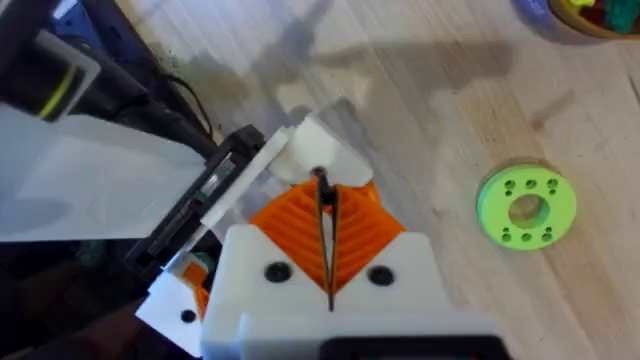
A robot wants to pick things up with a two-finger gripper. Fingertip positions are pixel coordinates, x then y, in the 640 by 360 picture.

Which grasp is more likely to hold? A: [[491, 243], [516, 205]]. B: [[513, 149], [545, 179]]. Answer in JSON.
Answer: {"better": "A", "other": "finger_hits_object"}

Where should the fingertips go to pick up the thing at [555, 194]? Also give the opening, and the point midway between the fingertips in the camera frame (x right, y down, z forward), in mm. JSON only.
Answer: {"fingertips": [[459, 210], [530, 208]], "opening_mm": 70, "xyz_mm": [177, 37, 380]}

